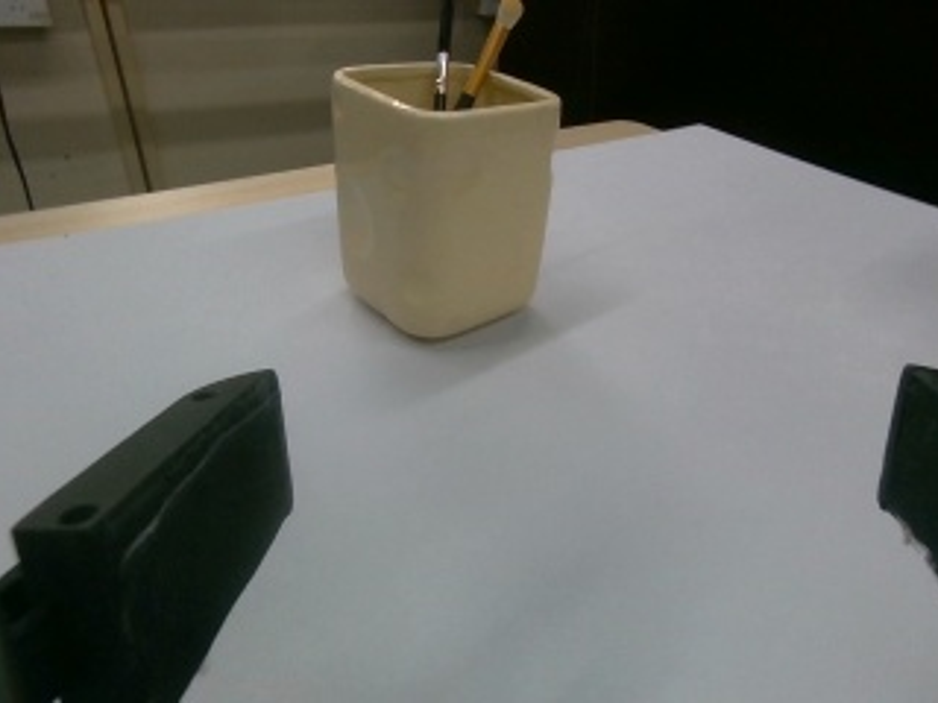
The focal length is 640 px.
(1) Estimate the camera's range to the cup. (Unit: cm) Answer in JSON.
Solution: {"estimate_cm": 25.3}
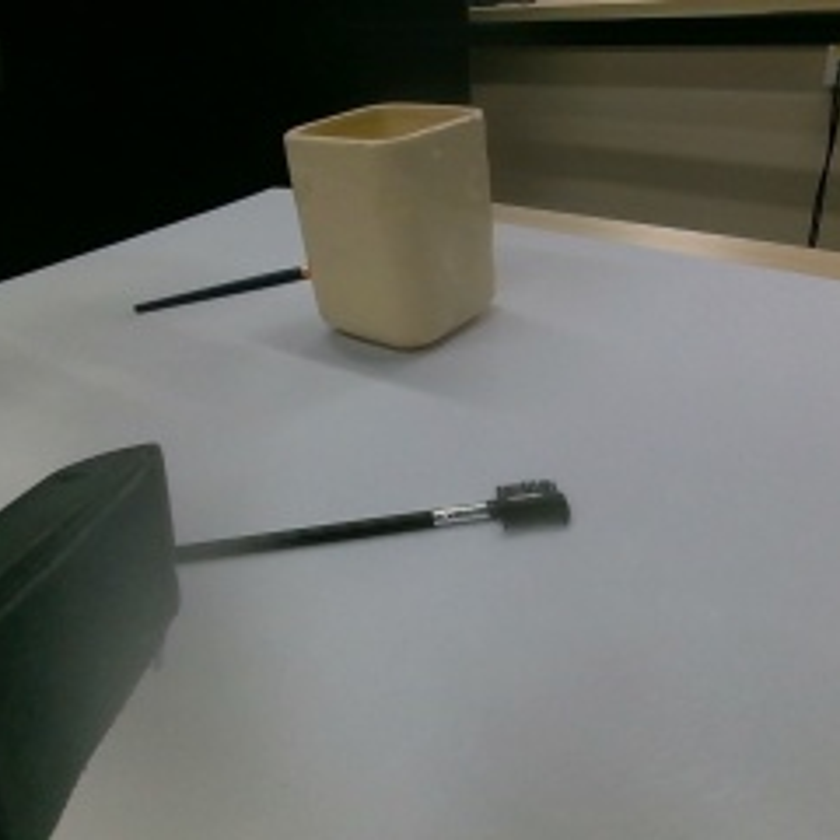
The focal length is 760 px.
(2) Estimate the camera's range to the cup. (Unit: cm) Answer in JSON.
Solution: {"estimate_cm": 34.7}
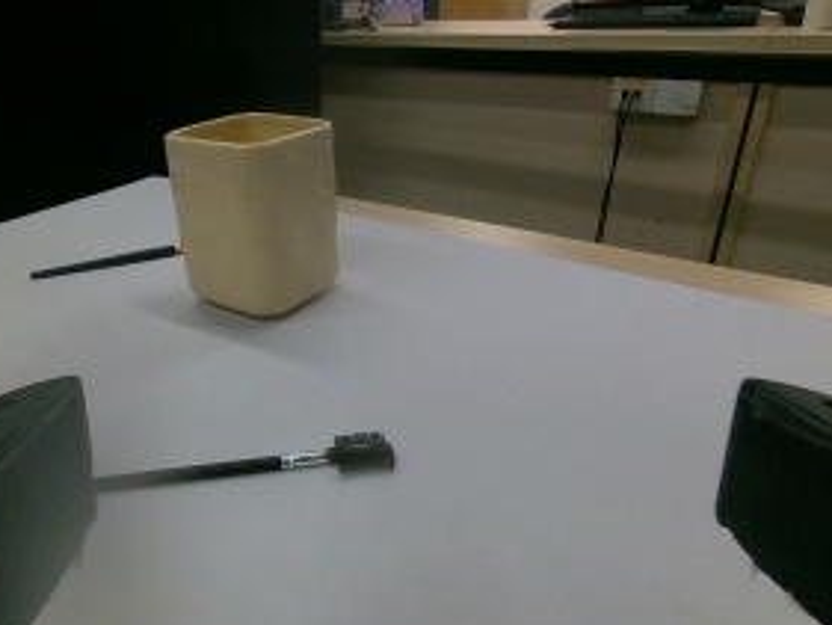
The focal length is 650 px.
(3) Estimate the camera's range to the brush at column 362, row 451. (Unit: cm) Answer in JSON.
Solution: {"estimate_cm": 28.6}
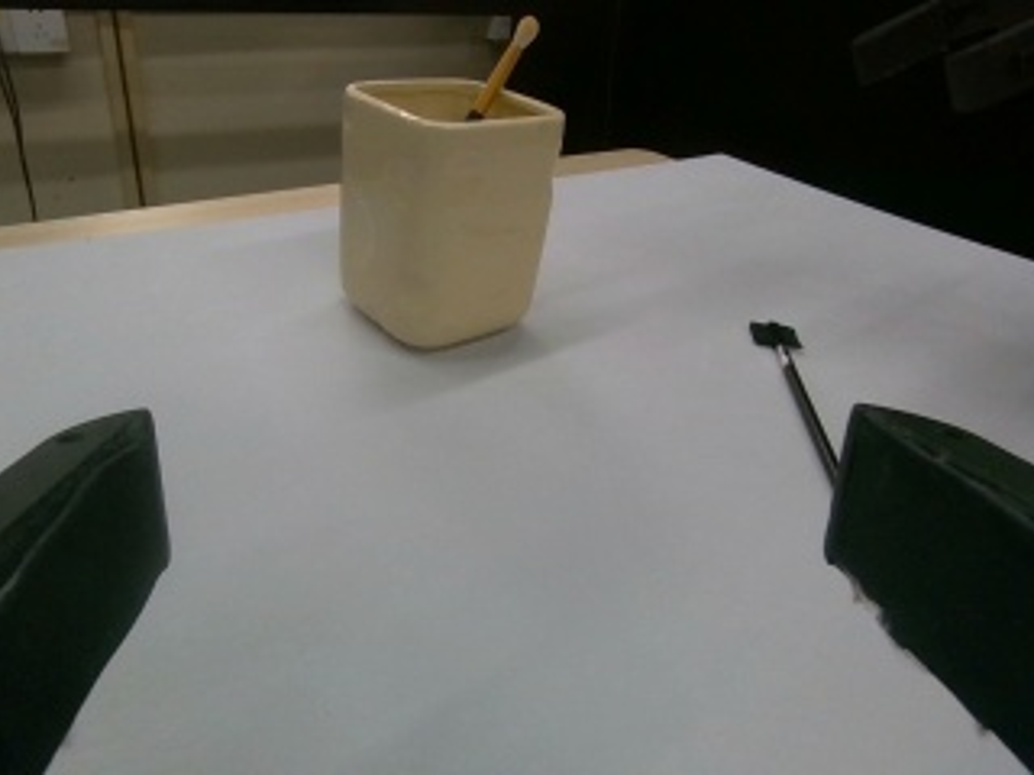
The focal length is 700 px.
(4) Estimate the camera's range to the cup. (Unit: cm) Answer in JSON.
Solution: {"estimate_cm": 28.8}
